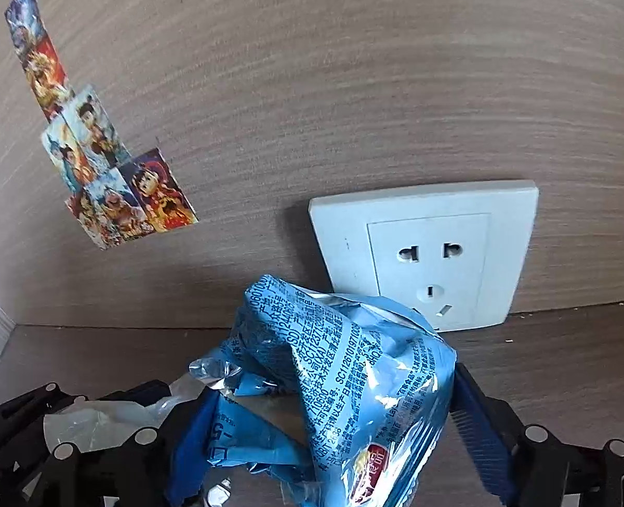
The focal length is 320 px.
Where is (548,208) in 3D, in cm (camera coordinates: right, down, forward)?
(9.4, -2.1, 10.2)

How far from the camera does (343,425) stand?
0.079 m

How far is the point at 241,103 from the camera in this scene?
10.1 cm

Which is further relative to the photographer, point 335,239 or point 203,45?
point 335,239

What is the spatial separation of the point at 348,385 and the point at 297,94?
91 millimetres

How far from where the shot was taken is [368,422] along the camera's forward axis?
0.271 ft

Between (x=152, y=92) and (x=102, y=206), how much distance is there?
7.6cm

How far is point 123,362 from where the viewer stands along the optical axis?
204 mm

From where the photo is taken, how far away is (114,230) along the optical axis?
6.11 inches

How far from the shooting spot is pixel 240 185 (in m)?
0.125

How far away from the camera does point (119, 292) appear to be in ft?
0.649

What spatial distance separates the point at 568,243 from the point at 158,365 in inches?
9.84

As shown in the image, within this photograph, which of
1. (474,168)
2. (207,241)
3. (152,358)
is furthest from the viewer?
(152,358)

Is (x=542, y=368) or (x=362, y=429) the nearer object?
(x=362, y=429)

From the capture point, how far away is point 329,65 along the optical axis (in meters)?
0.088

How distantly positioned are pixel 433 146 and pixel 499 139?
0.95 inches

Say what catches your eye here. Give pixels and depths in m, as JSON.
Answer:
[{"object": "white power socket", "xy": [425, 255], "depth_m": 0.121}, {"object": "crumpled blue snack bag", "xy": [358, 406], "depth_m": 0.082}]

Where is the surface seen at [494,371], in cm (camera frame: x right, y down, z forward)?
(8.8, 5.6, 12.8)
